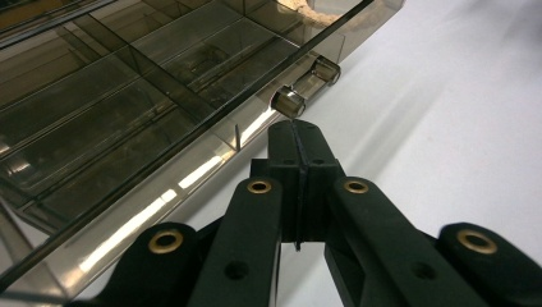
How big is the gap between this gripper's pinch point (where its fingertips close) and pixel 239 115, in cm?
2.0

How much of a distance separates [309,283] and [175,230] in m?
0.108

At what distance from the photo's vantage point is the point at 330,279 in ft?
0.490

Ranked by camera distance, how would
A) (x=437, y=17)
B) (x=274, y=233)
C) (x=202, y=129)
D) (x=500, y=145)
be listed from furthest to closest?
(x=437, y=17), (x=500, y=145), (x=202, y=129), (x=274, y=233)

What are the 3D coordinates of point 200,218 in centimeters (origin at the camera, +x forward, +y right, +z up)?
(16.9, -4.3, -3.9)

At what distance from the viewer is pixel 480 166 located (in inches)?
7.54

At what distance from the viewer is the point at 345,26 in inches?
4.80

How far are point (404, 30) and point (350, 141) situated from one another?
16.9 centimetres

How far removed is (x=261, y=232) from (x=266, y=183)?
0.020 meters

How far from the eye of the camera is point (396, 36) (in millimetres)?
282

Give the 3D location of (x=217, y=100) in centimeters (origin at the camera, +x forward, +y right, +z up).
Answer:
(20.1, -3.9, 3.9)

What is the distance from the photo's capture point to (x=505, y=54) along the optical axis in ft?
0.872

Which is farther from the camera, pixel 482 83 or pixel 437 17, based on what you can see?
pixel 437 17

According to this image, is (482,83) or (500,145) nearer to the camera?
(500,145)

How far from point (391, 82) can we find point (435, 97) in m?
0.037

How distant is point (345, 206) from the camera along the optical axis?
0.070 m

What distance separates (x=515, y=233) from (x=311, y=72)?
6.30 inches

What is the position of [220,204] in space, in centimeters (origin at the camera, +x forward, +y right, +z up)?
(17.4, -3.2, -3.2)

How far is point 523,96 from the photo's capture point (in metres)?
0.232

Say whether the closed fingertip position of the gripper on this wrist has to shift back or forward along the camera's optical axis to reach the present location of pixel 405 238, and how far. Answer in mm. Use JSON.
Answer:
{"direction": "back", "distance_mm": 50}

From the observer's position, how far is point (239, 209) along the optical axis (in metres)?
0.068

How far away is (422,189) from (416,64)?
0.444 feet

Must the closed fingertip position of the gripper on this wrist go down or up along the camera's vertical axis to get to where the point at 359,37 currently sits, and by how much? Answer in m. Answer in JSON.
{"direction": "up", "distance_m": 0.057}

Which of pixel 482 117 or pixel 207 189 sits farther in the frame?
pixel 482 117

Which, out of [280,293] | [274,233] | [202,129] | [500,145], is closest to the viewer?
[274,233]

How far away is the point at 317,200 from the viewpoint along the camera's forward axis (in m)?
0.085

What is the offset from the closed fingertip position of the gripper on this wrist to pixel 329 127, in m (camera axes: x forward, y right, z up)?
(0.104, 0.039, 0.015)
